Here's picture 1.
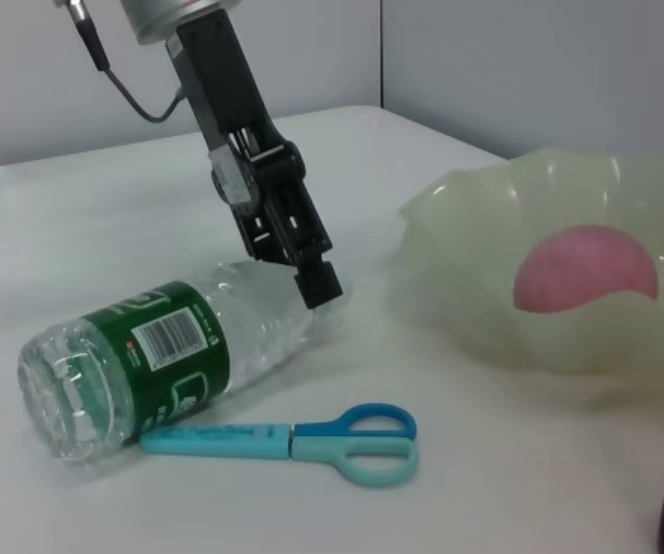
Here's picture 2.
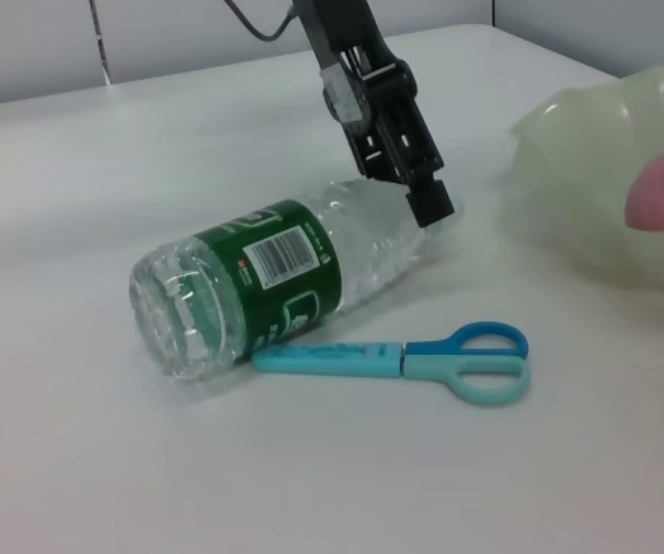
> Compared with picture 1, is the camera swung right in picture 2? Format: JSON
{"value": "no"}
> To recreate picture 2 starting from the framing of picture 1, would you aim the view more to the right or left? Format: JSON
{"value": "left"}
